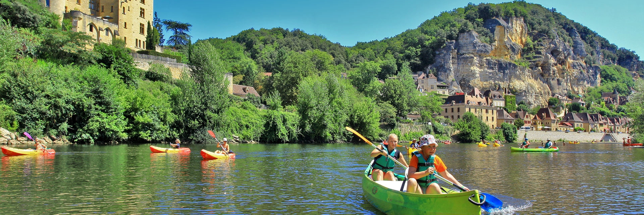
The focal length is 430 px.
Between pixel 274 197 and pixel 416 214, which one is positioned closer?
pixel 416 214

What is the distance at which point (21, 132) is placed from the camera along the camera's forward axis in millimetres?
33594

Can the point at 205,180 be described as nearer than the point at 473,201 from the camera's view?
No

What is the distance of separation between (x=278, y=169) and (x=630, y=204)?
13522 mm

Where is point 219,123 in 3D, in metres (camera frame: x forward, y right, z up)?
(44.31, -10.51, -1.60)

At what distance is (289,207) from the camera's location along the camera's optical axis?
11195 millimetres

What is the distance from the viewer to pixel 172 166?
20.6m

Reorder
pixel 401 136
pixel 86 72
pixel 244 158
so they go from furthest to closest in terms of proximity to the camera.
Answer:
pixel 401 136, pixel 86 72, pixel 244 158

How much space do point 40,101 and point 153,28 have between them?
1173 inches

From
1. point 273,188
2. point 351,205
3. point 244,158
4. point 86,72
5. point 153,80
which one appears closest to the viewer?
point 351,205

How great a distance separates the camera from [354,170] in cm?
2009

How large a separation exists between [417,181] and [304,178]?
25.9 ft

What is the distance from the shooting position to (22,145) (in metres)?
31.3

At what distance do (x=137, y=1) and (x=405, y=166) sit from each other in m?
57.4

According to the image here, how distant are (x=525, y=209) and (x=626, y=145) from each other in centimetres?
6055

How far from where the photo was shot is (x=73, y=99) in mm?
35656

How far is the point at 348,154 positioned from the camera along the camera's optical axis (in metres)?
31.7

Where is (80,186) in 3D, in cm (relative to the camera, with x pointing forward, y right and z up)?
(1384, -777, -253)

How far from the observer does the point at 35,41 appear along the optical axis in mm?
42031

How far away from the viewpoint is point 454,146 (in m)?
55.2

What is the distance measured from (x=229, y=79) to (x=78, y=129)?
2817cm

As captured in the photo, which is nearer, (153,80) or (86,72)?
(86,72)

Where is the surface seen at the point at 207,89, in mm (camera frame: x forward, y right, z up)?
(44094, -11689, 1802)
